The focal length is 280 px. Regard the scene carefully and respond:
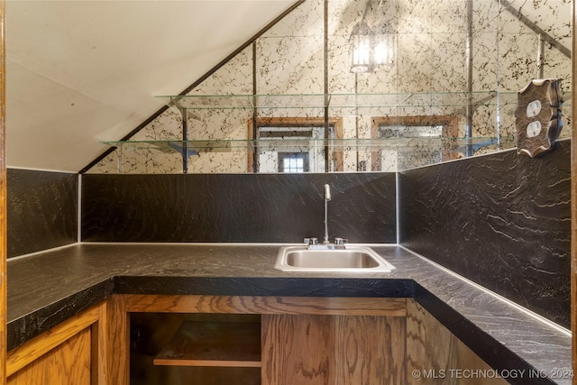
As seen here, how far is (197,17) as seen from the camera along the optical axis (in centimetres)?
132

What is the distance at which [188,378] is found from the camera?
45.8 inches

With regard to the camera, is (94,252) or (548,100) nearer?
(548,100)

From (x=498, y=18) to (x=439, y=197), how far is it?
0.71 m

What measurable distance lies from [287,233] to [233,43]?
1.23 meters

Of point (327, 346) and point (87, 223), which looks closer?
point (327, 346)

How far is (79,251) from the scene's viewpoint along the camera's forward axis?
156cm

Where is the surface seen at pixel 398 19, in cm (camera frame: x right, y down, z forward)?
(72, -114, 182)

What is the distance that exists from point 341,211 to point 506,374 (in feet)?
3.94

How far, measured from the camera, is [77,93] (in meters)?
1.21

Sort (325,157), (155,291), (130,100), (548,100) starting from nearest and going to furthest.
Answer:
(548,100) → (155,291) → (130,100) → (325,157)

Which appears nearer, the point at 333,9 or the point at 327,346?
the point at 327,346

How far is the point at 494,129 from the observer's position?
105 cm

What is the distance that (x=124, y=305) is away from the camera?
1.07 metres

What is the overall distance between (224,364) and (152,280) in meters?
0.43

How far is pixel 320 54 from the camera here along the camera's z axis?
184 centimetres

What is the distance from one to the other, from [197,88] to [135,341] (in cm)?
146

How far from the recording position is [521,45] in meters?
0.86

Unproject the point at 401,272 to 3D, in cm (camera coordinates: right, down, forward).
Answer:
(45, 32, 110)

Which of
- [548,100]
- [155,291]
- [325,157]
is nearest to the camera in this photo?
[548,100]

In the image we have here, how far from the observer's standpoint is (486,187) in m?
0.88

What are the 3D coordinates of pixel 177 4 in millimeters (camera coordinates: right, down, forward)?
(-474, -802, 1177)

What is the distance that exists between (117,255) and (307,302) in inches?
40.8
